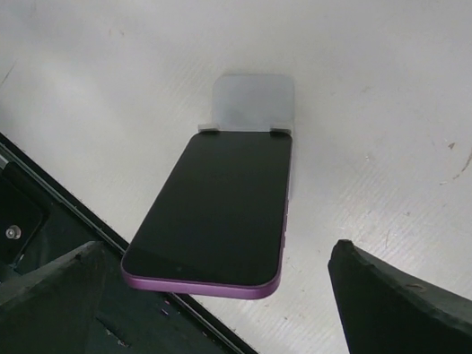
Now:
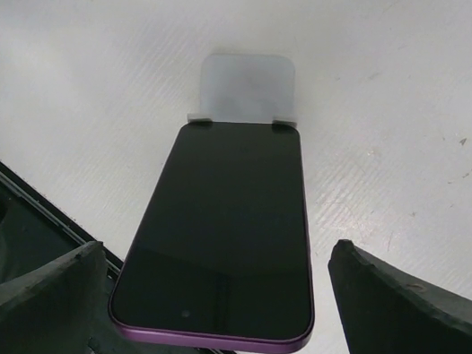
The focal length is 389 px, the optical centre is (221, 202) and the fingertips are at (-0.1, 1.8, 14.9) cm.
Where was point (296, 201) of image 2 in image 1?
[280, 192]
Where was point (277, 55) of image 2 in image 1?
[280, 73]
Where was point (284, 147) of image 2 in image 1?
[276, 149]
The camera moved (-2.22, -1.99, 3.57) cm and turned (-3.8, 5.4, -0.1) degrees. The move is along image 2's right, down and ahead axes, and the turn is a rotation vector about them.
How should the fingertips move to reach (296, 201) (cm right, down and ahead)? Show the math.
Same point in image 1: (280, 192)
Lens distortion: small
Corrected for the turn = (280, 192) rotated by (3.8, -5.4, 0.1) degrees = (243, 166)
Parallax in x = 243 - 296 = -53 px
Pixels from centre = 243 - 221 = 22 px
Depth = (focal length * move right - pixels from centre * move ahead) / parallax = (389 * (-2.22) - 22 * 3.57) / (-53) = (-863.58 - 78.54) / (-53) = -942.12 / (-53) = 17.8 cm
Right of the camera = (x - centre x) * depth / focal length = (296 - 221) * 17.8 / 389 = 3.4 cm
Down from the camera = (y - centre y) * depth / focal length = (201 - 202) * 17.8 / 389 = 0.0 cm
From the fingertips = (right, down, depth) - fingertips = (3.4, 0.0, 17.8) - (-0.1, 1.8, 14.9) = (3.5, -1.8, 2.9) cm
Would closing now pinch that exact spot? no
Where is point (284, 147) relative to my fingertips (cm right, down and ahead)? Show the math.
Same point in image 1: (276, 149)
Lens distortion: small
Corrected for the turn = (276, 149) rotated by (3.8, -5.4, 0.1) degrees = (239, 123)
Parallax in x = 239 - 284 = -45 px
Pixels from centre = 239 - 221 = 18 px
Depth = (focal length * move right - pixels from centre * move ahead) / parallax = (389 * (-2.22) - 18 * 3.57) / (-45) = (-863.58 - 64.26) / (-45) = -927.84 / (-45) = 20.6 cm
Right of the camera = (x - centre x) * depth / focal length = (284 - 221) * 20.6 / 389 = 3.3 cm
Down from the camera = (y - centre y) * depth / focal length = (147 - 202) * 20.6 / 389 = -2.9 cm
From the fingertips = (right, down, depth) - fingertips = (3.3, -2.9, 20.6) - (-0.1, 1.8, 14.9) = (3.4, -4.7, 5.7) cm
Would closing now pinch that exact spot? no
